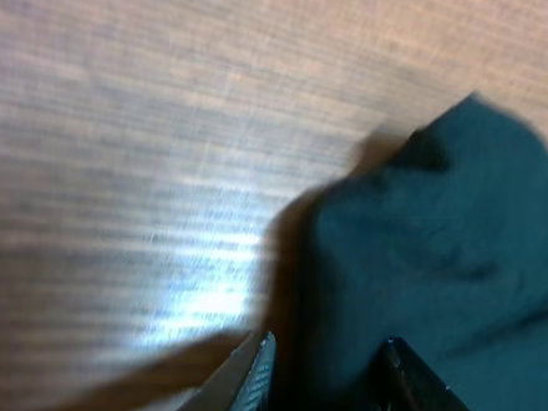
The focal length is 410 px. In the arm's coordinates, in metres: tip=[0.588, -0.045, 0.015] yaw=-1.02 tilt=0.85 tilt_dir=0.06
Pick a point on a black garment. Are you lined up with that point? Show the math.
Black garment: pixel (462, 259)
Going straight down, the gripper lands at: (313, 350)
Gap right in the image ~ 0.057 m
Gap up in the image ~ 0.027 m
Image right, in the arm's axes = (cos(yaw), sin(yaw)) = (cos(-1.02), sin(-1.02)) = (0.523, -0.852)
Image up, in the arm's axes = (-sin(yaw), cos(yaw)) = (0.852, 0.523)
Move = gap right * image right + gap up * image up = 0.057 * (0.523, -0.852) + 0.027 * (0.852, 0.523) = (0.053, -0.034) m
Target = tip + move = (0.588, -0.045) + (0.053, -0.034) = (0.641, -0.079) m
Length of the move = sqrt(0.053**2 + (-0.034)**2) = 0.063 m
Lined up (within 0.02 m)? 0.063 >= 0.02, so no
